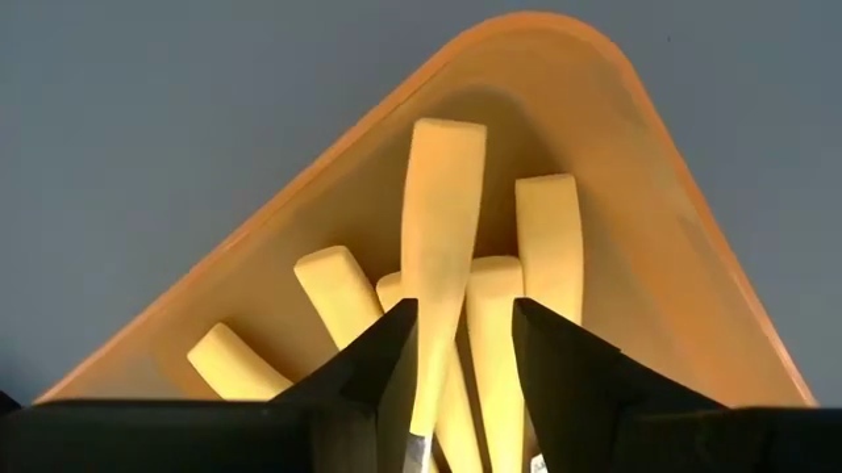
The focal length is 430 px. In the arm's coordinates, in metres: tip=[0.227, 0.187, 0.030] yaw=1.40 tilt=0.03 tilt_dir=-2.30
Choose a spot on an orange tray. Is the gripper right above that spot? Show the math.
Orange tray: pixel (530, 76)
Spot straight below the gripper: (462, 295)
Gap right in the picture: about 0.019 m
Gap up in the picture: about 0.059 m
Picture right, in the arm's axes = (cos(yaw), sin(yaw)) = (cos(1.40), sin(1.40)) = (0.170, 0.985)
Picture up, in the arm's axes = (-sin(yaw), cos(yaw)) = (-0.985, 0.170)
Move = gap right * picture right + gap up * picture up = 0.019 * (0.170, 0.985) + 0.059 * (-0.985, 0.170) = (-0.055, 0.029) m
New position = tip + move = (0.227, 0.187) + (-0.055, 0.029) = (0.172, 0.216) m
Length of the move = sqrt((-0.055)^2 + 0.029^2) = 0.062 m
Lined up (within 0.02 m)? 0.062 >= 0.02, so no
